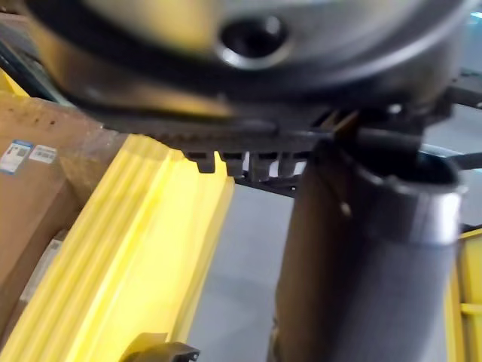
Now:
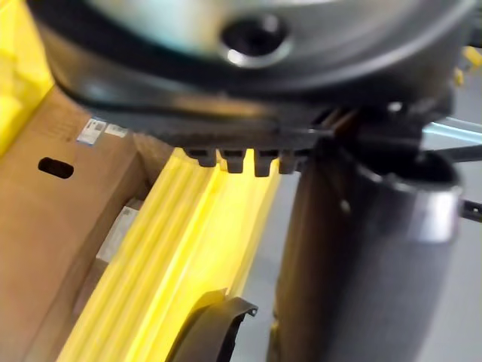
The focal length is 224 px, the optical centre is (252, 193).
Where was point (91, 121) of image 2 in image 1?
[12, 146]
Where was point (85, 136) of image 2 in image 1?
[5, 163]
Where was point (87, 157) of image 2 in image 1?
[8, 187]
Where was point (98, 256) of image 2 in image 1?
[22, 298]
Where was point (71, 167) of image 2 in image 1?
out of view
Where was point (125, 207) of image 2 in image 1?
[53, 241]
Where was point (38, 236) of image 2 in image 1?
out of view
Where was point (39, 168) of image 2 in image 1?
out of view
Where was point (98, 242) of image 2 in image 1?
[22, 281]
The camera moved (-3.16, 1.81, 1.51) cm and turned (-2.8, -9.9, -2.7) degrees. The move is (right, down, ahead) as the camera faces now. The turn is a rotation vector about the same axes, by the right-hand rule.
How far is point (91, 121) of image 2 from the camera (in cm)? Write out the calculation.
Same point in image 1: (12, 146)
Lens distortion: small
Without the rotation = (12, 146) rotated by (2.8, 9.9, 2.7) degrees = (83, 133)
Disparity in y = 133 − 121 = 12 px
Pixels from centre = 133 − 193 = -60 px
Depth = (focal length × move down − pixels from centre × move ahead) / disparity = (224 × 1.81 − (-60) × 1.51) / 12 = (405.44 − (-90.6)) / 12 = 496.04 / 12 = 41.3 cm
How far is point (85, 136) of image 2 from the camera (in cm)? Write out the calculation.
Same point in image 1: (5, 163)
Lens distortion: too large to triangulate
Estimated depth ≈ 41.2 cm
